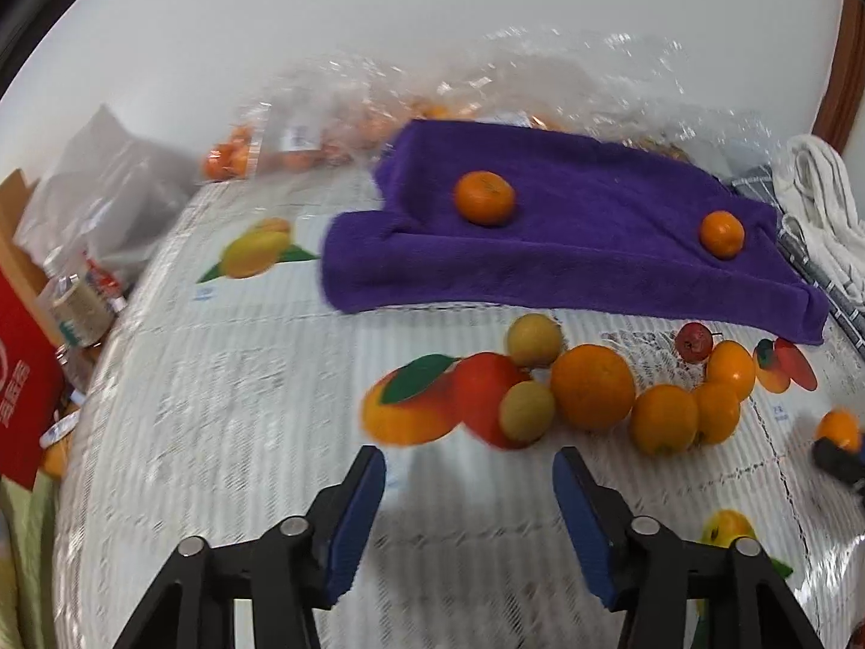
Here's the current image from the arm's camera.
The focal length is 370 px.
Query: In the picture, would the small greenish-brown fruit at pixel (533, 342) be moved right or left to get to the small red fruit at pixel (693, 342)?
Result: Right
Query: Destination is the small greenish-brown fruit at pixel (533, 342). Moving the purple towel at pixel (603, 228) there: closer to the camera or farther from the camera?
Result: Closer
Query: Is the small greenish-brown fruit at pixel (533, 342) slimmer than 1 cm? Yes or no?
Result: No
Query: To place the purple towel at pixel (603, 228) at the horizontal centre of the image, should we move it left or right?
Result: Left
